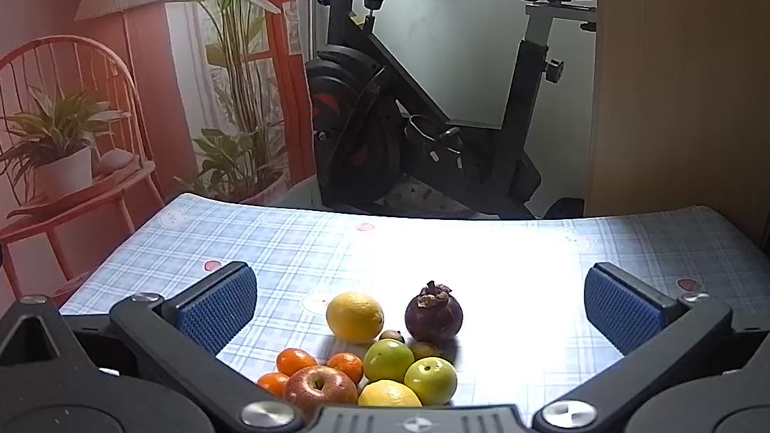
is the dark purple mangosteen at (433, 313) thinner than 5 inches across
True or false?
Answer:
true
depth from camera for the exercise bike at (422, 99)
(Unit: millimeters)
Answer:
1315
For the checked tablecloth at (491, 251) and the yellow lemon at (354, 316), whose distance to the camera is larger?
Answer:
checked tablecloth
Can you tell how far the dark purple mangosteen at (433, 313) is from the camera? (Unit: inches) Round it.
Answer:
19
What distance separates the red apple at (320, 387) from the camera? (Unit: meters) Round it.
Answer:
0.40
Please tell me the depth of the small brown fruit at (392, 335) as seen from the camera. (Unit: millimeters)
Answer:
493
